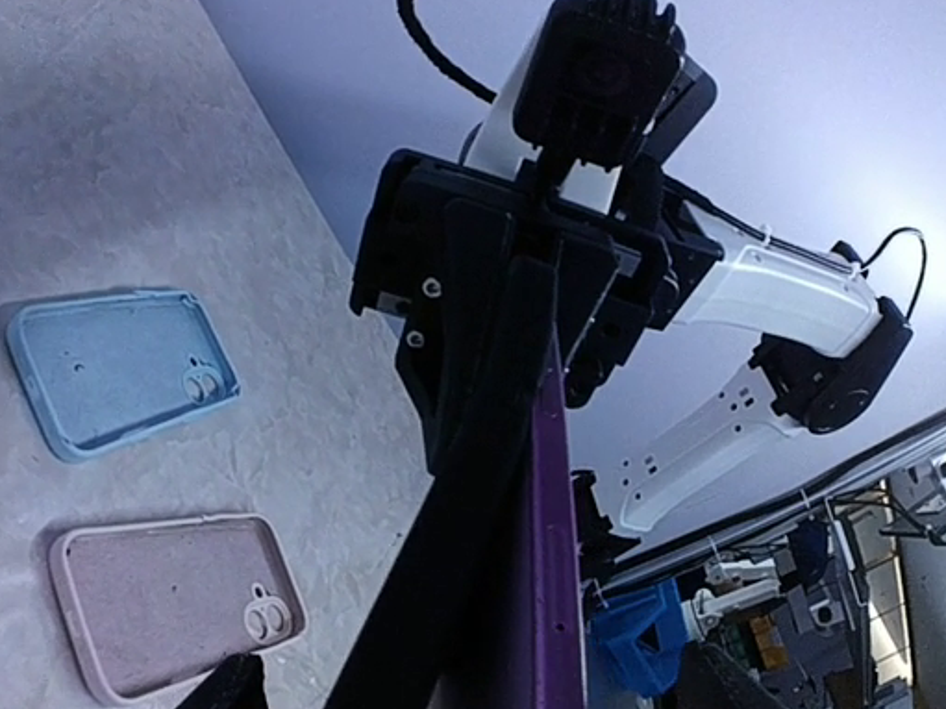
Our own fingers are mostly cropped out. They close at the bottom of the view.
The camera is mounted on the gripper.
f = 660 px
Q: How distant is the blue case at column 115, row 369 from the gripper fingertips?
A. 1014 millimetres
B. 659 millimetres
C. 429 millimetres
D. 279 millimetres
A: D. 279 millimetres
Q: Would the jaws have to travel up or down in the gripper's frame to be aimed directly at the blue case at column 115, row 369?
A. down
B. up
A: A. down
